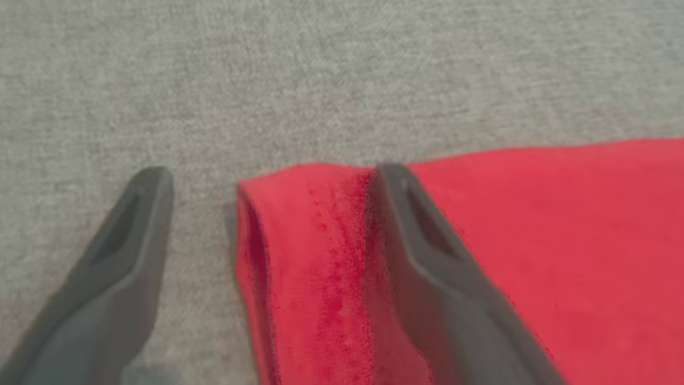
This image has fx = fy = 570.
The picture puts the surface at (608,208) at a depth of 12.2 centimetres.
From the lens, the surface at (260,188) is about 10.5 centimetres away.
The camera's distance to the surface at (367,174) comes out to 11.2 centimetres.
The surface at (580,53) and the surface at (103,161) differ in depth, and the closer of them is the surface at (103,161).
